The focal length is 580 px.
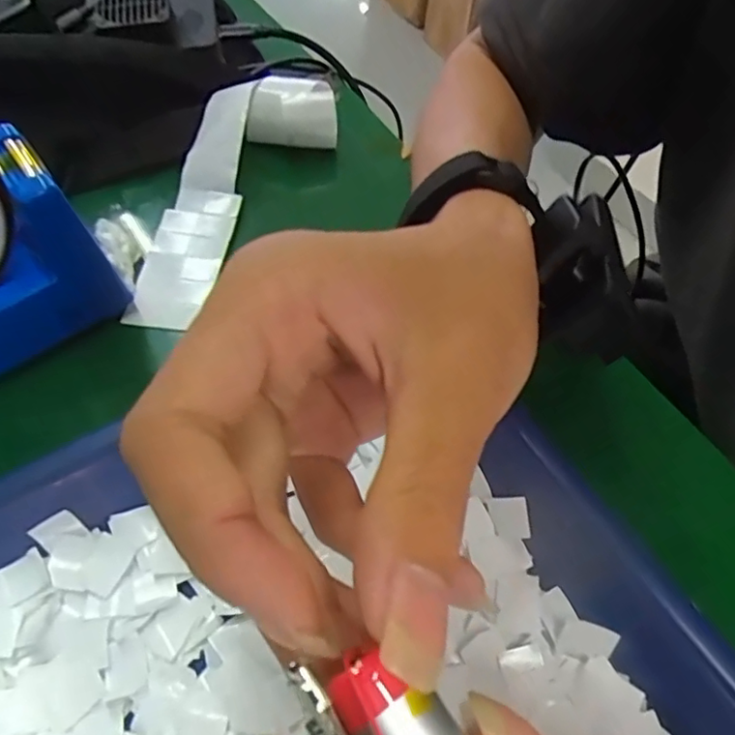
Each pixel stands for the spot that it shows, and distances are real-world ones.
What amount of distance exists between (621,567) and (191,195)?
0.907 ft

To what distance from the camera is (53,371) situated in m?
0.28

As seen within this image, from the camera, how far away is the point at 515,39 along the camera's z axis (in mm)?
289

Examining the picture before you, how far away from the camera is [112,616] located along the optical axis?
0.676 ft

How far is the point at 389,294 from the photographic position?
5.14 inches

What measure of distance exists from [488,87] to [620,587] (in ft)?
0.86

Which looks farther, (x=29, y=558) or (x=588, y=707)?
(x=29, y=558)

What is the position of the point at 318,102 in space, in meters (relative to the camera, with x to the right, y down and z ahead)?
(-0.028, -0.153, 0.336)

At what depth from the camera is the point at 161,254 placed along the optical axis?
1.006ft

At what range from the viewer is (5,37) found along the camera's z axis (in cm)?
30.8

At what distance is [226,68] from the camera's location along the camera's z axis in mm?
355

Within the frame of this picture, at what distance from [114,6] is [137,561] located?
31.0 cm

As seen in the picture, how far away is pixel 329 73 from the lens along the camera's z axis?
0.40m

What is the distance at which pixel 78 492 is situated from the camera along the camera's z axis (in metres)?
0.22

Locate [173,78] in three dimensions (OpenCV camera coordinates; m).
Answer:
(-0.112, -0.166, 0.335)

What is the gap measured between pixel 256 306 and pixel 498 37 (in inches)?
10.13

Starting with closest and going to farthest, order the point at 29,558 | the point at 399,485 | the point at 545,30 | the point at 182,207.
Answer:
the point at 399,485
the point at 29,558
the point at 545,30
the point at 182,207

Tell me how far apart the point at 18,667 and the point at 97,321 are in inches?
5.79

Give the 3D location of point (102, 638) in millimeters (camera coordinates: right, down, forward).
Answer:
(-92, 94, 202)

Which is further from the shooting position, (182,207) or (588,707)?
(182,207)

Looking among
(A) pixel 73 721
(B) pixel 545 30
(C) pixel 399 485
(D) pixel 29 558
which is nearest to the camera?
(C) pixel 399 485

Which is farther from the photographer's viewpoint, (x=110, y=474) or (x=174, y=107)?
(x=174, y=107)

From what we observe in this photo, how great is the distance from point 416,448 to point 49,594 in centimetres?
17.0
